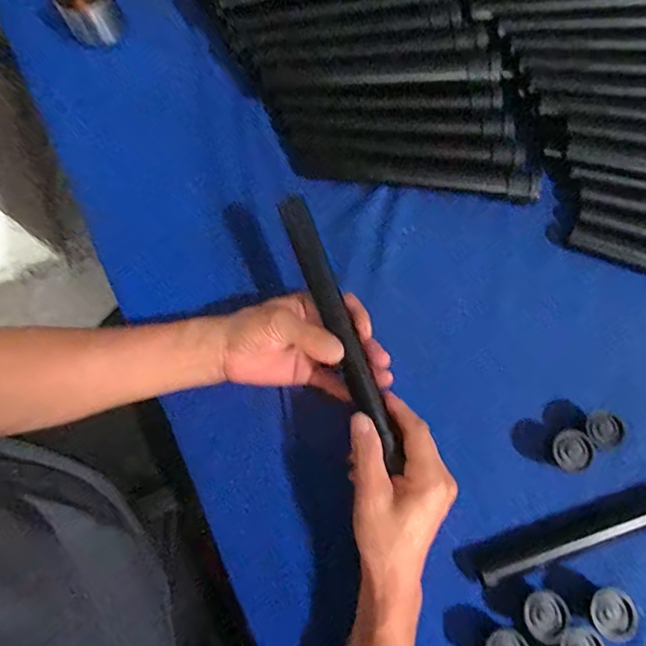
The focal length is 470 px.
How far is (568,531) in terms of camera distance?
1.290 feet

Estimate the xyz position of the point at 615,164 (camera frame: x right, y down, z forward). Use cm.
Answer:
(30.2, -16.3, 47.6)

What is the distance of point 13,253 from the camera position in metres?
1.152

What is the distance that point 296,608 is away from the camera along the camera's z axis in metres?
0.405

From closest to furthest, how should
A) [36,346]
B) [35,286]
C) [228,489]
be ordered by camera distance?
[36,346]
[228,489]
[35,286]

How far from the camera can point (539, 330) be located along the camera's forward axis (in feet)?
1.546

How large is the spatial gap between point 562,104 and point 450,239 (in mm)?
191

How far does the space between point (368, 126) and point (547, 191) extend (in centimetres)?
20.1

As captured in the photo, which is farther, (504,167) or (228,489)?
(504,167)

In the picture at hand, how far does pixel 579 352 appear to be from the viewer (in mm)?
463

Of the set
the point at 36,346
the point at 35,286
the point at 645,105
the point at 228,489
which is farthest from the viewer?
the point at 35,286

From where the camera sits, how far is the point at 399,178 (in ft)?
1.672

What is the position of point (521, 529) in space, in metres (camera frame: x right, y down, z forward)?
(0.175, 0.183, 0.403)

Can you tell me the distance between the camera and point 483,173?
498 millimetres

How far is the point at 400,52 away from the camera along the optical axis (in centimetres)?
50.7

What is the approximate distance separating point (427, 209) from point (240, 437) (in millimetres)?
303

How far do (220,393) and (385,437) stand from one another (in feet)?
0.531

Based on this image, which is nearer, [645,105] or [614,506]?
[614,506]

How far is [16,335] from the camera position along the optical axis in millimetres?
380

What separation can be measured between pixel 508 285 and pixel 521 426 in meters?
0.145

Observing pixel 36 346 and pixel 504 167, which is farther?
pixel 504 167

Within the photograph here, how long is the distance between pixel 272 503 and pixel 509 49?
0.535m

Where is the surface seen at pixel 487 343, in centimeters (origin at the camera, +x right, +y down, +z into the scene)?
(16.6, 2.1, 46.6)
